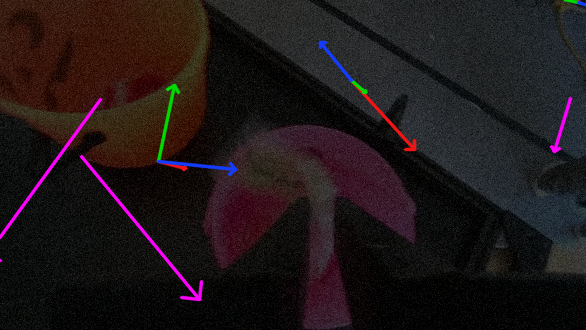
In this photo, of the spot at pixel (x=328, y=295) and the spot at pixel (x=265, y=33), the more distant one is the spot at pixel (x=265, y=33).
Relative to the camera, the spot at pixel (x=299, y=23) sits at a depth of 155.3 centimetres.
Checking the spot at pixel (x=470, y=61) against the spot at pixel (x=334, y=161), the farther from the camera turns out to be the spot at pixel (x=470, y=61).
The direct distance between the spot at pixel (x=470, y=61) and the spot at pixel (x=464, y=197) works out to 165.7 centimetres.
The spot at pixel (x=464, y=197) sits 35.4 centimetres from the camera.
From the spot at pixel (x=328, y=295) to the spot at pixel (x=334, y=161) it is 11.0 centimetres.
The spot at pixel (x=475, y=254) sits 32.9 centimetres from the camera.
